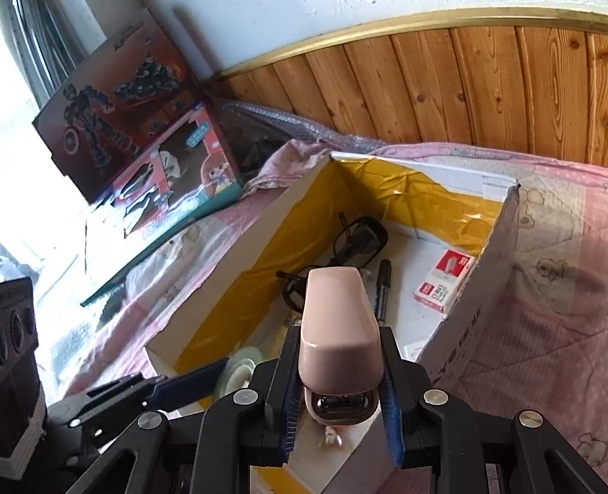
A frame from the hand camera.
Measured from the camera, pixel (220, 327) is 13.2 in away.
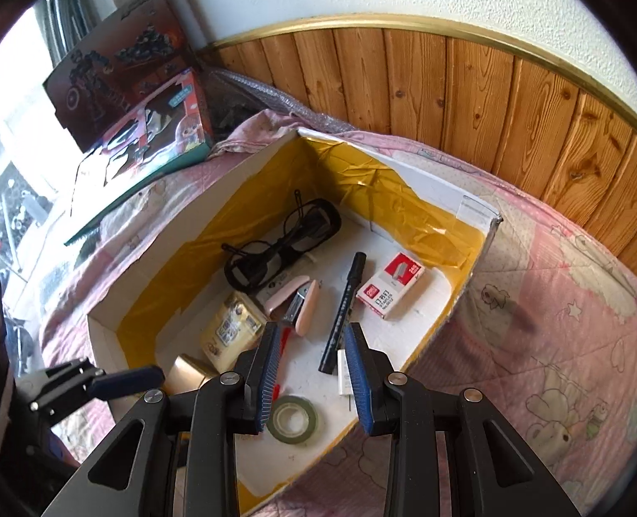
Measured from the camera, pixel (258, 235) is 11.7 in away.
